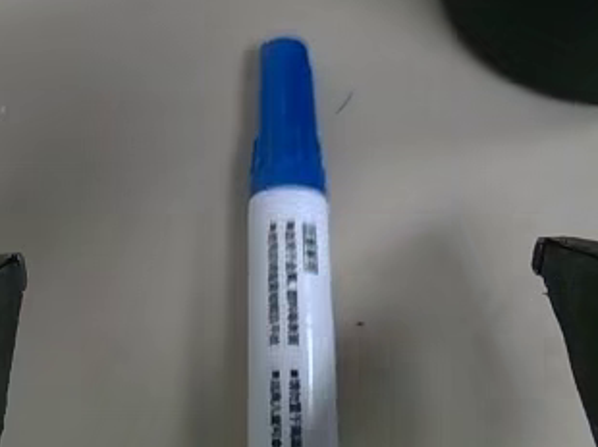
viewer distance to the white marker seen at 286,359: 4.1 in
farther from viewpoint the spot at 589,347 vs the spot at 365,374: The spot at 365,374
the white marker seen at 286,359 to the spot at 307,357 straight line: 0.1 in
